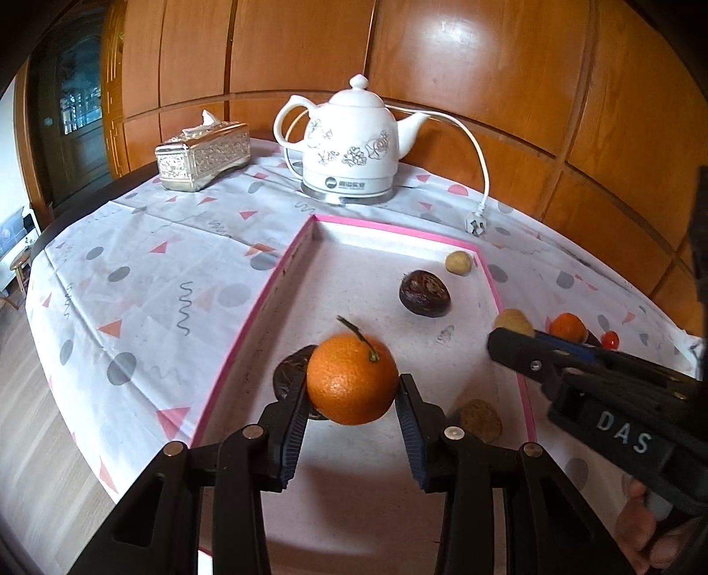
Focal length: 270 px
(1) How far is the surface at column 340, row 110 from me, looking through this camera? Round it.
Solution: 30 cm
